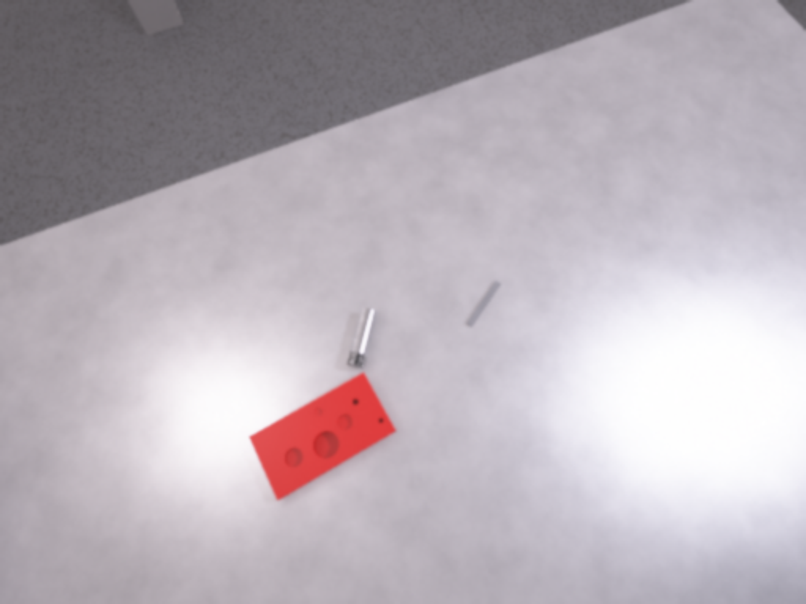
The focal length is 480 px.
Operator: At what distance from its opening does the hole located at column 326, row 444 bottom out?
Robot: 1.3 cm.
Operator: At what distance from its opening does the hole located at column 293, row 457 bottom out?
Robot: 0.8 cm.
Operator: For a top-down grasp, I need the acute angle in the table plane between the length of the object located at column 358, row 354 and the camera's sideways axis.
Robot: 78 degrees.
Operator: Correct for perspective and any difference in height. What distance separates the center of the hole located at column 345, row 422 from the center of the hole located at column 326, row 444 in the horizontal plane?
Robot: 3.1 cm.
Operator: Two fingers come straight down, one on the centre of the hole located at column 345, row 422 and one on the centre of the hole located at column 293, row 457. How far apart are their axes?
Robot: 6.6 cm.
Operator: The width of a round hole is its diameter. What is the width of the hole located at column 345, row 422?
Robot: 1.7 cm.
